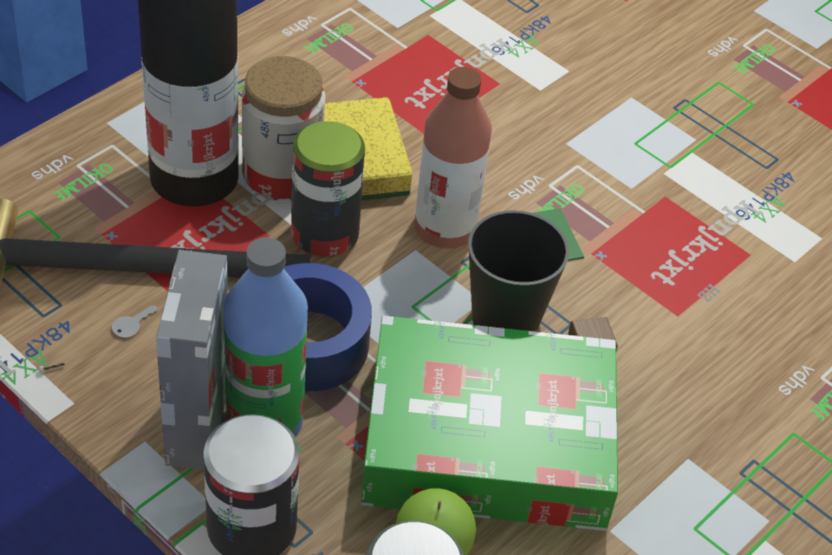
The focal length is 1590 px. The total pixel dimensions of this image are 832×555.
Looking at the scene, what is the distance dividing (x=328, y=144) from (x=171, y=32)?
0.173m

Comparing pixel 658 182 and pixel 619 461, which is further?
pixel 658 182

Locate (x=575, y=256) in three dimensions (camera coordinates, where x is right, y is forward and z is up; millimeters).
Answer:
(155, 1548, 21)

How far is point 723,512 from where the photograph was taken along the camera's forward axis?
1.364 m

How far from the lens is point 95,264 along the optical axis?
4.845ft

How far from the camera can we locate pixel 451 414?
1.339 m

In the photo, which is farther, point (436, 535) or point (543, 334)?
point (543, 334)

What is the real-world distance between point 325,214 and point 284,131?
0.297 ft

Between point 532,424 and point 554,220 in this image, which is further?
point 554,220

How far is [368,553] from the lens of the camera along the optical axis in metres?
1.185

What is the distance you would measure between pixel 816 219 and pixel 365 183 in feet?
1.504

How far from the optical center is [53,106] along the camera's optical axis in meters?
2.806

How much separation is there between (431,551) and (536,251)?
0.373 meters

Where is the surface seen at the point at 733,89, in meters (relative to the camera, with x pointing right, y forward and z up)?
(0.346, 1.735, 0.204)

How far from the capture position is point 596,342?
1.403 m

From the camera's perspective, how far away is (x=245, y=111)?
1.506 m

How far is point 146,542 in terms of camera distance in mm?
2231

